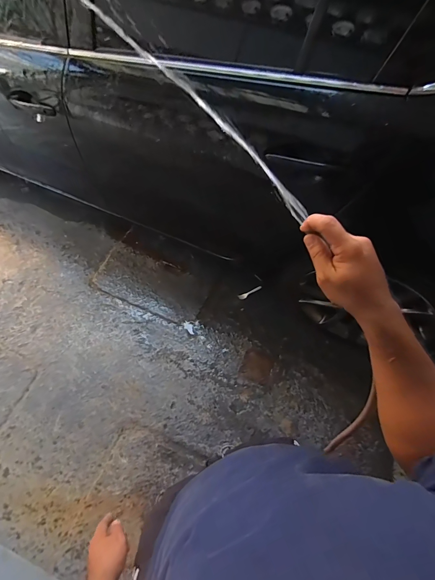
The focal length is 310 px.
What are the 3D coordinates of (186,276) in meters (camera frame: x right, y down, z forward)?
(-0.161, -0.069, 1.637)

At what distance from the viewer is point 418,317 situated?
1.110m

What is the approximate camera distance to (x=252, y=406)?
53.12 inches

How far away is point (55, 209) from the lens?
6.208ft

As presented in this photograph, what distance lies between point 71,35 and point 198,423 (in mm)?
1423

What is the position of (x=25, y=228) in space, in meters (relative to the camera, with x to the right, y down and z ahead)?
(-1.121, -0.361, 1.835)

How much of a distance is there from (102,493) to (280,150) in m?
1.376

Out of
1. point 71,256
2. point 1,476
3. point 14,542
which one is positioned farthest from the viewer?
point 71,256

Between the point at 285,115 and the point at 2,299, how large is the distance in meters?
1.580

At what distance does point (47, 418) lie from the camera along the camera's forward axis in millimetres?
1350

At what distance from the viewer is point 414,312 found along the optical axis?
1.062 meters

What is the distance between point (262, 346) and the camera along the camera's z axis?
1.478 m

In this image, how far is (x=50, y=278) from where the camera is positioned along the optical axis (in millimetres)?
1667

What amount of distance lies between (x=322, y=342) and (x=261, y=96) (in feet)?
3.449

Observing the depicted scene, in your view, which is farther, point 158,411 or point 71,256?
point 71,256

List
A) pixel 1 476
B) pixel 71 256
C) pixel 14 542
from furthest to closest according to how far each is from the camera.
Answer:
1. pixel 71 256
2. pixel 1 476
3. pixel 14 542

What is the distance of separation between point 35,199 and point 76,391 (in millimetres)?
1237

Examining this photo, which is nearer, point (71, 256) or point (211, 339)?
point (211, 339)

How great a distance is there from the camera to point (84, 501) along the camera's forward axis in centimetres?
120.3

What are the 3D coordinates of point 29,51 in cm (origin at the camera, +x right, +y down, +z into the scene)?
(-60.8, -77.2, 101.8)

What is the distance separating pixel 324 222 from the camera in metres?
0.359

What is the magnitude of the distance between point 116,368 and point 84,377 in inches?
5.79

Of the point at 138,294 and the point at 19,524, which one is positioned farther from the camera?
the point at 138,294
